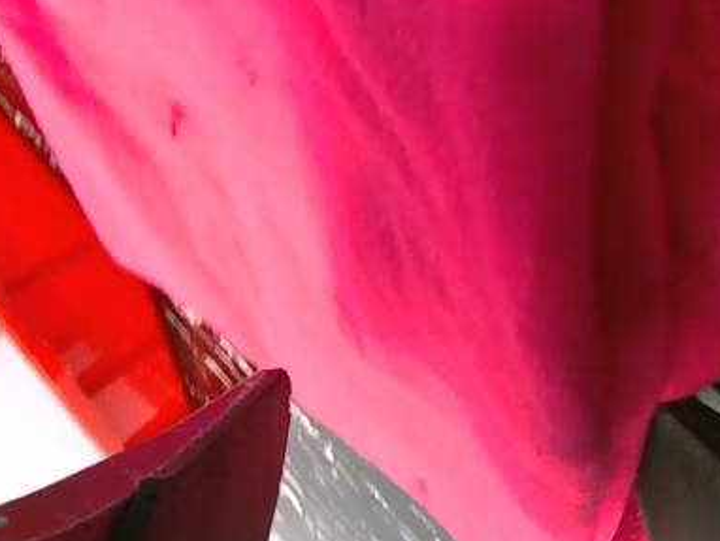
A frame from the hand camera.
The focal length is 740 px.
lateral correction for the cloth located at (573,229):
Right 16 mm.
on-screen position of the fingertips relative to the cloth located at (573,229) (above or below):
Below.
